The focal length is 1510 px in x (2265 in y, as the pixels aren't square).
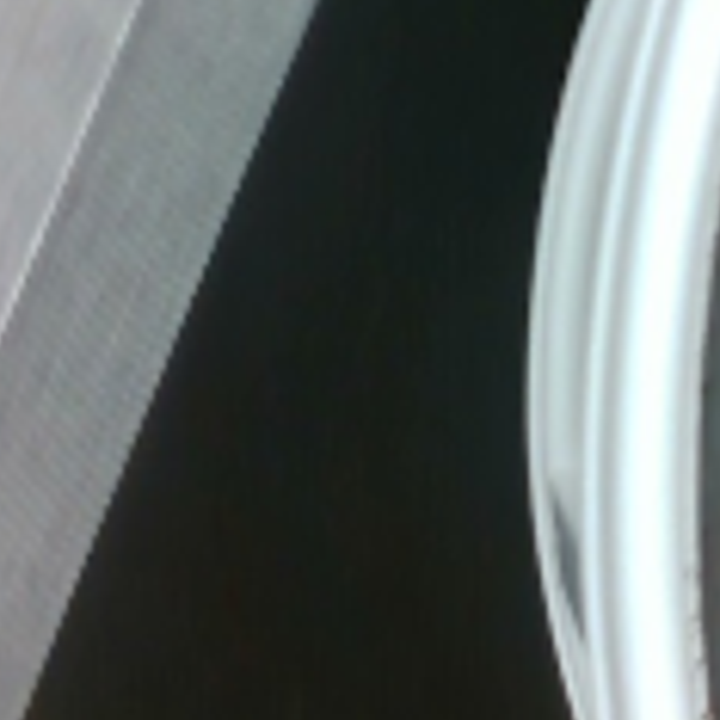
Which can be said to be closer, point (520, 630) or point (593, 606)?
point (593, 606)

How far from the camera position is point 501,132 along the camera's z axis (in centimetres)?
42.7

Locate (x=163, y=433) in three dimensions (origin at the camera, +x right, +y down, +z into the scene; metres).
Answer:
(-0.055, 0.014, 0.433)

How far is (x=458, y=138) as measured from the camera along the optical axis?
0.428 metres

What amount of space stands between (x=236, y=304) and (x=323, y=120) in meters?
0.043

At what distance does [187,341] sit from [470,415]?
0.081 m

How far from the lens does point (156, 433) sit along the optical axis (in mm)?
433

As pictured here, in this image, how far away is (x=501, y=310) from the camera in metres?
0.428

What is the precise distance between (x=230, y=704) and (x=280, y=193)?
9.7cm

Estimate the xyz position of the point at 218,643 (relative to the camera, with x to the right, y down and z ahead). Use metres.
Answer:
(-0.039, 0.053, 0.434)

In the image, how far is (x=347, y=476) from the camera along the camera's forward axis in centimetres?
43.1

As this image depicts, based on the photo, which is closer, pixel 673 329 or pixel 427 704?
pixel 673 329

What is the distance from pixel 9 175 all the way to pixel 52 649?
0.292 feet

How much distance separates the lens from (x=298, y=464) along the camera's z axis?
43.2 cm

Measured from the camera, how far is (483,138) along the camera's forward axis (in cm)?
42.7

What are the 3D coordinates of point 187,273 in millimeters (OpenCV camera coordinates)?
(-48, -16, 432)

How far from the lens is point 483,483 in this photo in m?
0.430

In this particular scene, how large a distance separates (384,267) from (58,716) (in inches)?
4.84

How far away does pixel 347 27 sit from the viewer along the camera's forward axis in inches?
16.87

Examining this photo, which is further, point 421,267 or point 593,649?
point 421,267

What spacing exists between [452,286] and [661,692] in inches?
7.15
